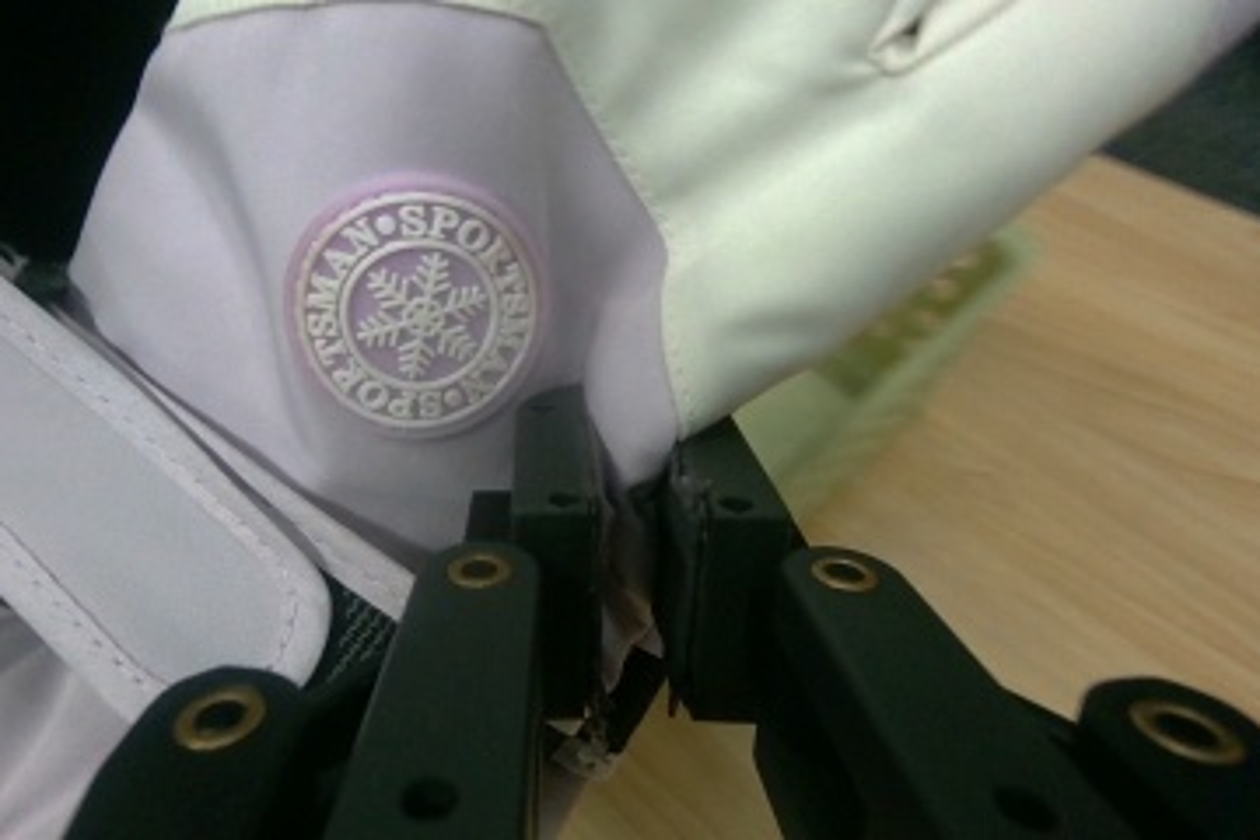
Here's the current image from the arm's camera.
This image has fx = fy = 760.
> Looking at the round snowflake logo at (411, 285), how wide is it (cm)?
2.8 centimeters
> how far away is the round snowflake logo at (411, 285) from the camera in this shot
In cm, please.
9.0 centimeters
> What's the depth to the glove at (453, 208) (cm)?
8.8 centimeters
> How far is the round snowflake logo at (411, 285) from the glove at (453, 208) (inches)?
0.4 inches
